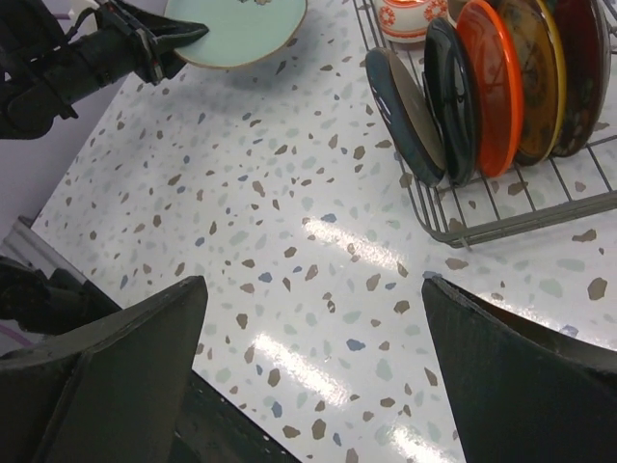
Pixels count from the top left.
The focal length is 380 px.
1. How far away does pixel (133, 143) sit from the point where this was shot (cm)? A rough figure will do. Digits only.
65
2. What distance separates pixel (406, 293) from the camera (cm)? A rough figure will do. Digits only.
38
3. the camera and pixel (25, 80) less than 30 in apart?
yes
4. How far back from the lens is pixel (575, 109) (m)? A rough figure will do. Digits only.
0.28
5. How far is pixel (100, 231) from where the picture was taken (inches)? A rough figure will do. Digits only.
24
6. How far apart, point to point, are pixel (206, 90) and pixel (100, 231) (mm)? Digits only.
285
